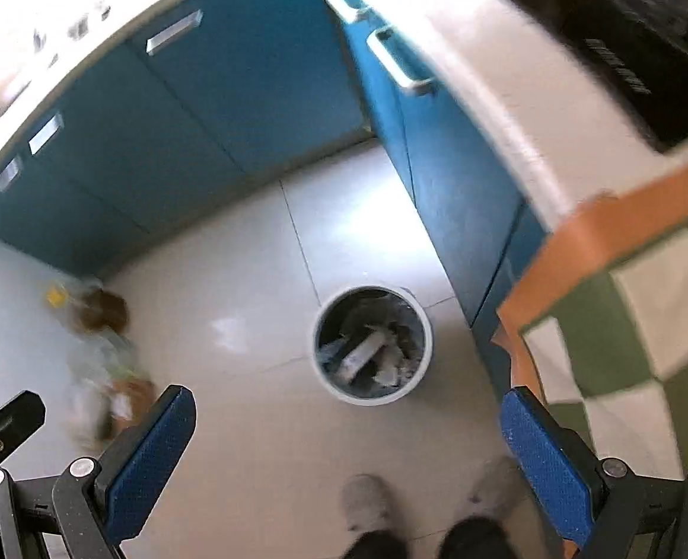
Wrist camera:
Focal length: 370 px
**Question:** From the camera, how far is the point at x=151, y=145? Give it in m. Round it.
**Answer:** 0.84 metres

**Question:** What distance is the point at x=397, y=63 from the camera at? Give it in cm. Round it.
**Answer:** 37 centimetres

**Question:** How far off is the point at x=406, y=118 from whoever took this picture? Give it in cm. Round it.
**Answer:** 55 centimetres

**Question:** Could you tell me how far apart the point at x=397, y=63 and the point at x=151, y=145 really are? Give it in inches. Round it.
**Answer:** 30 inches

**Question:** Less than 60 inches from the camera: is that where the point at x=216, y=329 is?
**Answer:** yes

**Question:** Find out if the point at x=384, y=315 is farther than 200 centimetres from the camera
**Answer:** no

